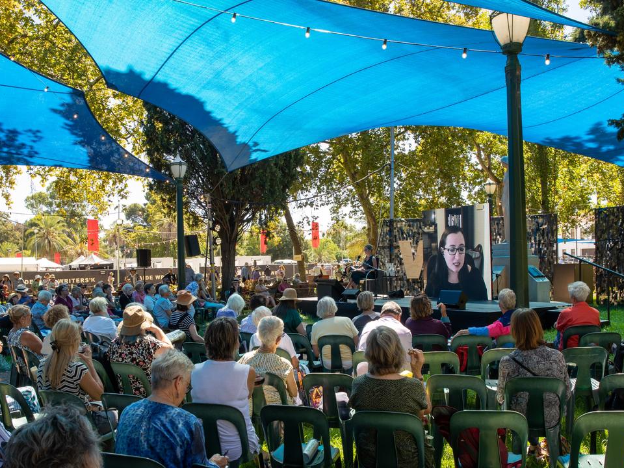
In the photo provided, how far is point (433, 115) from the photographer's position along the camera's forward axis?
421 inches

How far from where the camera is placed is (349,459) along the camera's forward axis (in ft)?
10.9

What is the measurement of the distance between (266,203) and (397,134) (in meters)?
9.49

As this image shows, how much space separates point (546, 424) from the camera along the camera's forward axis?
374 centimetres

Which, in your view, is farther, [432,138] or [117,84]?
[432,138]

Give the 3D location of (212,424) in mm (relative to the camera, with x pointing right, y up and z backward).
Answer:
(-565, -1075, -3389)

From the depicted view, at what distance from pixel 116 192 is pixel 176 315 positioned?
1405 centimetres

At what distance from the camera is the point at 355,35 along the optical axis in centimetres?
688

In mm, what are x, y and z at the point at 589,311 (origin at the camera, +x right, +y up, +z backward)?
(2809, -788, -6174)

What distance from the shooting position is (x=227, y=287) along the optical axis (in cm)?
1994

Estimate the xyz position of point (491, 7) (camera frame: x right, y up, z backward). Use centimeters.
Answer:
(155, 196, -524)

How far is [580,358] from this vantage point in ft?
15.7

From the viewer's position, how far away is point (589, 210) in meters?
30.0

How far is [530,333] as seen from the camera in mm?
3876

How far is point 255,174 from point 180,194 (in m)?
8.84

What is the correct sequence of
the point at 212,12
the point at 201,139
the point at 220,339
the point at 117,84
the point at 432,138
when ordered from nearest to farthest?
the point at 220,339
the point at 212,12
the point at 117,84
the point at 201,139
the point at 432,138

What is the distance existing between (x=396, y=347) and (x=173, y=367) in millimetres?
1230

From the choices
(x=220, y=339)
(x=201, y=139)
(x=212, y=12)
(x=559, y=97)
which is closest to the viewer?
(x=220, y=339)

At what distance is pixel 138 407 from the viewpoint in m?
2.85

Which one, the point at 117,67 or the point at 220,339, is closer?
the point at 220,339

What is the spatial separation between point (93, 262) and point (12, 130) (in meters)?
30.4

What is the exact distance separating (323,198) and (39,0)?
23.5m

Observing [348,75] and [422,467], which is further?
[348,75]
